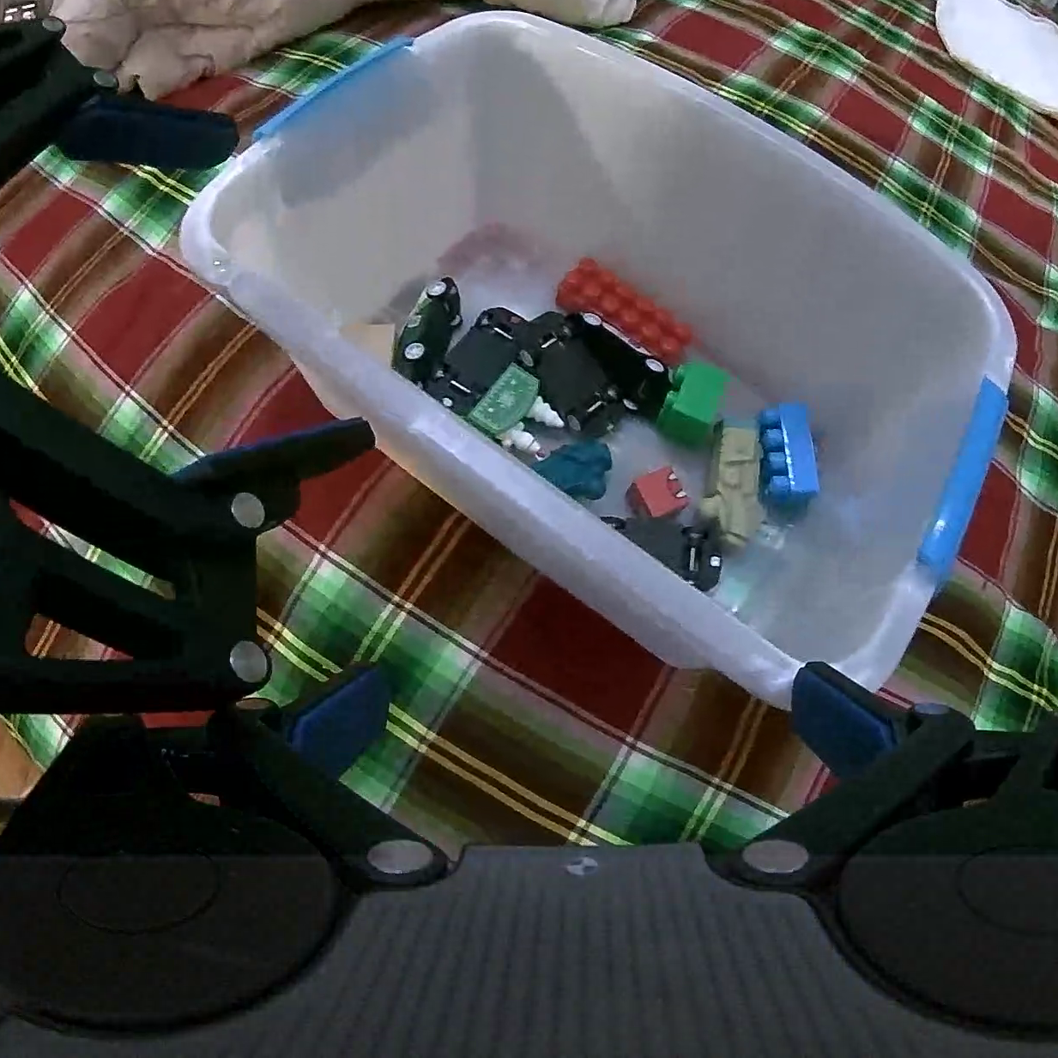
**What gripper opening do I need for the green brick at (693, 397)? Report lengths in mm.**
25 millimetres

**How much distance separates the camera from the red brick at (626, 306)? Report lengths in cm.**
30.5 centimetres

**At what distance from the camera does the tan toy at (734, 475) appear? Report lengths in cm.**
28.6 centimetres

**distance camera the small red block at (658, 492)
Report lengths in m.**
0.279 metres

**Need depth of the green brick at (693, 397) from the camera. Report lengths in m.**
0.285 metres

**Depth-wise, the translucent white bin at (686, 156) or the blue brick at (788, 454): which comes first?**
the translucent white bin

